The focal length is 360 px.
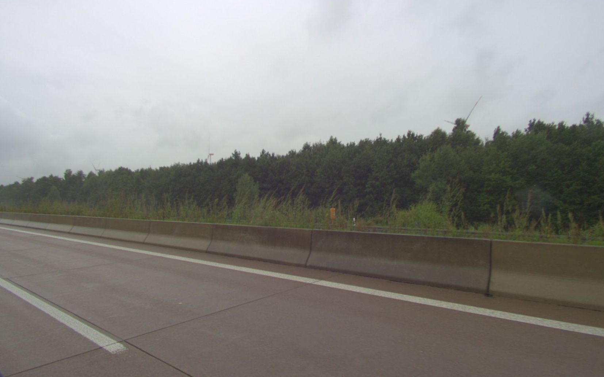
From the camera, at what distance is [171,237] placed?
37.0 feet

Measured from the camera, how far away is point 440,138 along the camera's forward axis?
65.8 meters

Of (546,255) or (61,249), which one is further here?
(61,249)

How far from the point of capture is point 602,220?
616 centimetres

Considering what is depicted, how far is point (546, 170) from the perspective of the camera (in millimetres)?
46983

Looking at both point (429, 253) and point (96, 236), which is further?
point (96, 236)

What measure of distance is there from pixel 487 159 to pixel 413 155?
15.6 m

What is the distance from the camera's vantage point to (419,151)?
2640 inches

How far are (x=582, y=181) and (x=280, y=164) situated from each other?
47.0 metres

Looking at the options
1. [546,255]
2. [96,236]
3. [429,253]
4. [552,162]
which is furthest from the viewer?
[552,162]

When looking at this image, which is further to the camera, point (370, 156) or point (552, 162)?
point (370, 156)

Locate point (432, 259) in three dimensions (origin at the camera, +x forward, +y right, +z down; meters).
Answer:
(6.31, 2.20, 1.17)

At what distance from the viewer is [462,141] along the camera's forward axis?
6526cm

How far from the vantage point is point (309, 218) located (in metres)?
9.10

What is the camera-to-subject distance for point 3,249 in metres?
11.1

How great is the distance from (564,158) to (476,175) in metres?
9.72

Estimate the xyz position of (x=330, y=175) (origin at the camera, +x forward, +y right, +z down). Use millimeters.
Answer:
(63221, 4829, -2109)

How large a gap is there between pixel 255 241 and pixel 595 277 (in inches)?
255

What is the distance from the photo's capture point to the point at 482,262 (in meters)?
5.92

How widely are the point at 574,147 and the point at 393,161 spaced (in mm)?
23896

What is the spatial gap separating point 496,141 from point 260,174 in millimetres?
42005

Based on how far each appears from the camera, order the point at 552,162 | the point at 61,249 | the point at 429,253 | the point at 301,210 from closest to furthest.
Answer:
1. the point at 429,253
2. the point at 301,210
3. the point at 61,249
4. the point at 552,162

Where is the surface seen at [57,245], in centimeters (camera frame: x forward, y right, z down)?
(1233, -863, 196)
